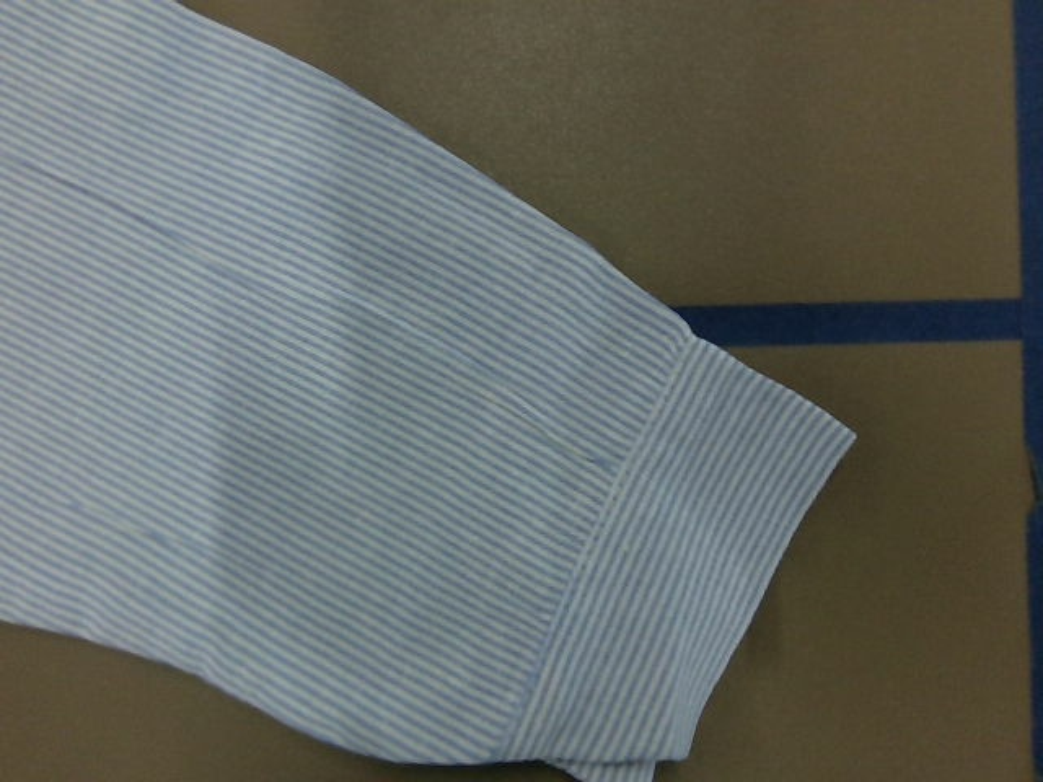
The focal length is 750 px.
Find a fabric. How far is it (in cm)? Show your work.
Position in the image: (360, 455)
Edge pixels: (211, 683), (454, 158)
Size in the image = √((454 − 211)² + (683 − 158)²) = 579 px
Actual size ≈ 13.6 cm
Depth = focal length × actual size / size in the image = 750 × 13.6 / 579 = 17.6 cm
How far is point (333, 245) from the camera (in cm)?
18.1
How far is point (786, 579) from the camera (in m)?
0.179
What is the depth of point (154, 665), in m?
0.178
